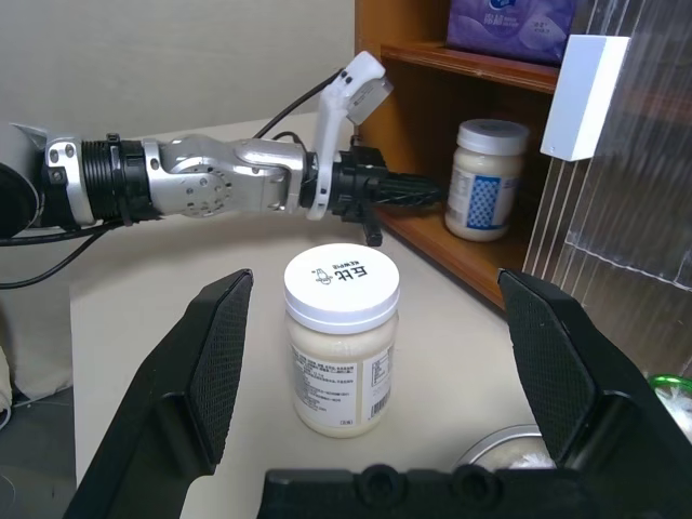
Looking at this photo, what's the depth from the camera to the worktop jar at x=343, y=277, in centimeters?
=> 19.4 cm from the camera.
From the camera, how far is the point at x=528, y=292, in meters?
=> The camera is 0.093 m from the point at x=528, y=292.
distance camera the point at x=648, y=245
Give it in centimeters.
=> The depth is 19.2 cm.
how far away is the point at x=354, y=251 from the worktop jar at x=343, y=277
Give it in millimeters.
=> Roughly 21 mm in a straight line.
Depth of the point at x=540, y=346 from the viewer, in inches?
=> About 3.4 in from the camera.
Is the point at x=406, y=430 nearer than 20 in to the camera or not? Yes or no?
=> Yes.
